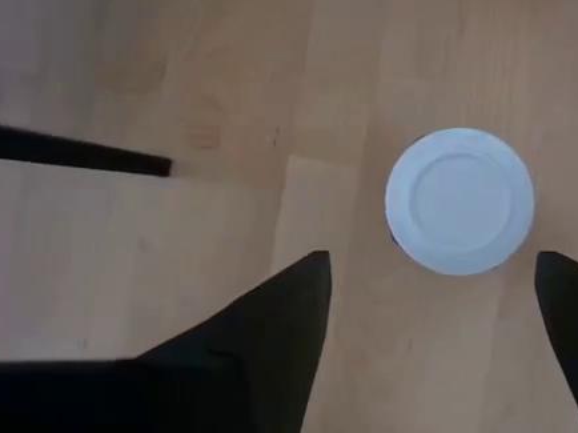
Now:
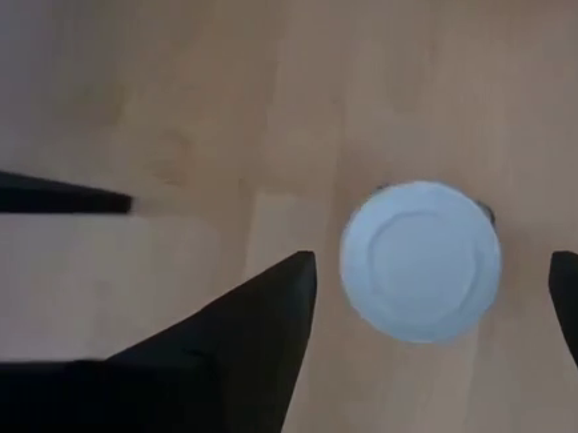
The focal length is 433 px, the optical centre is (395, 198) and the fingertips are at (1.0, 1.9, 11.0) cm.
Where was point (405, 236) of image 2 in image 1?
[446, 177]
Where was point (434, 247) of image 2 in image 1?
[474, 187]
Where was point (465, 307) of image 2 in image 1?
[498, 242]
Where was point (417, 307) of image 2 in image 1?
[455, 240]
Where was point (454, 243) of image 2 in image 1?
[492, 184]
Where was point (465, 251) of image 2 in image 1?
[502, 192]
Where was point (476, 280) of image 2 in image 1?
[511, 218]
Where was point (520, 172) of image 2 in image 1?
[544, 139]
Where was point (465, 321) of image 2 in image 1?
[496, 257]
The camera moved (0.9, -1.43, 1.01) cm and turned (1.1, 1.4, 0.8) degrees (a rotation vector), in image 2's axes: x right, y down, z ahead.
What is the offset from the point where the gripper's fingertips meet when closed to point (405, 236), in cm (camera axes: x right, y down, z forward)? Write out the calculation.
Same point in image 1: (446, 177)
Lens distortion: small
With the camera's turn undone = (446, 177) rotated by (-1.1, -1.4, -0.8) degrees = (435, 185)
Shift in y = 185 - 236 = -51 px
Pixels from centre = 185 - 198 = -13 px
Depth = (focal length · move down - pixels from centre · move ahead) / shift = (433 · (-1.43) - (-13) · 1.01) / (-51) = (-619.19 - (-13.13)) / (-51) = -606.06 / (-51) = 11.9 cm
Right of the camera = (x - centre x) · depth / focal length = (405 - 395) · 11.9 / 433 = 0.3 cm
Down from the camera = (y - centre y) · depth / focal length = (236 - 198) · 11.9 / 433 = 1.0 cm
Offset = (right, down, depth) - fingertips = (0.3, 1.0, 11.9) - (1.0, 1.9, 11.0) = (-0.7, -0.9, 0.9) cm
Is that point where the fingertips would close? maybe
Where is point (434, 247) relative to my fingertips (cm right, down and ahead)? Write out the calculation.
Same point in image 1: (474, 187)
Lens distortion: small
With the camera's turn undone = (474, 187) rotated by (-1.1, -1.4, -0.8) degrees = (463, 194)
Shift in y = 194 - 247 = -53 px
Pixels from centre = 194 - 198 = -4 px
Depth = (focal length · move down - pixels from centre · move ahead) / shift = (433 · (-1.43) - (-4) · 1.01) / (-53) = (-619.19 - (-4.04)) / (-53) = -615.15 / (-53) = 11.6 cm
Right of the camera = (x - centre x) · depth / focal length = (434 - 395) · 11.6 / 433 = 1.0 cm
Down from the camera = (y - centre y) · depth / focal length = (247 - 198) · 11.6 / 433 = 1.3 cm
Offset = (right, down, depth) - fingertips = (1.0, 1.3, 11.6) - (1.0, 1.9, 11.0) = (0.0, -0.6, 0.6) cm
Is that point where the fingertips would close? maybe
